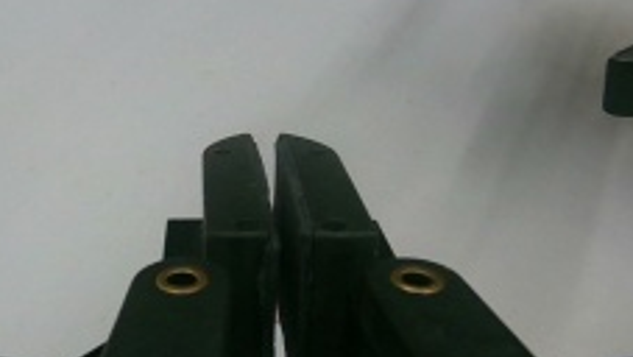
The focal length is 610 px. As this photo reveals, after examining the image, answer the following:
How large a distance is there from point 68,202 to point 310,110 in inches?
4.65

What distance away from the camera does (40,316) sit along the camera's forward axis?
210 millimetres

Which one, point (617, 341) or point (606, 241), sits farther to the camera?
point (606, 241)

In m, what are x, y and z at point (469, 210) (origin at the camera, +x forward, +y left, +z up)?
(0.261, -0.062, -0.014)

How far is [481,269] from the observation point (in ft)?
0.80

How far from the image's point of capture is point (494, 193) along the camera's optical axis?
0.877ft

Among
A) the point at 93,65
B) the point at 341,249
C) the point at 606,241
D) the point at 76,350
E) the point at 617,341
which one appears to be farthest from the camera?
the point at 93,65

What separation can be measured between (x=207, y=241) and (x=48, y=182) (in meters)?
0.19

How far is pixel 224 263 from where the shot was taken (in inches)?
3.29

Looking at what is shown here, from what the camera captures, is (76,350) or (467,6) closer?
(76,350)

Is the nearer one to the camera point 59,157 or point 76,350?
point 76,350

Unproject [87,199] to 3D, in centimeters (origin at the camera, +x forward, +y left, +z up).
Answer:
(24.5, 9.6, -0.9)

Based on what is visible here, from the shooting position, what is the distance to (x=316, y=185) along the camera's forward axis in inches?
3.80

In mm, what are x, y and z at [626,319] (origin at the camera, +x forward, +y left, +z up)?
(236, -111, -52)

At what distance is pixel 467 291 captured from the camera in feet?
0.26

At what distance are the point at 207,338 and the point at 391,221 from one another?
0.634ft

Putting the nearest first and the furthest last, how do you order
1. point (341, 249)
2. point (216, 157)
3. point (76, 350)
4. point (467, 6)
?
point (341, 249) → point (216, 157) → point (76, 350) → point (467, 6)

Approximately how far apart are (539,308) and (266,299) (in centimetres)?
17.7

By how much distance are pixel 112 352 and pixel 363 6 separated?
0.30 m

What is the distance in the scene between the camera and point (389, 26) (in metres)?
0.33

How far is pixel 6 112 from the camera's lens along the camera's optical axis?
0.27 metres

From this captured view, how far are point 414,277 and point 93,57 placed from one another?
0.26m

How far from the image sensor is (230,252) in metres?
0.08
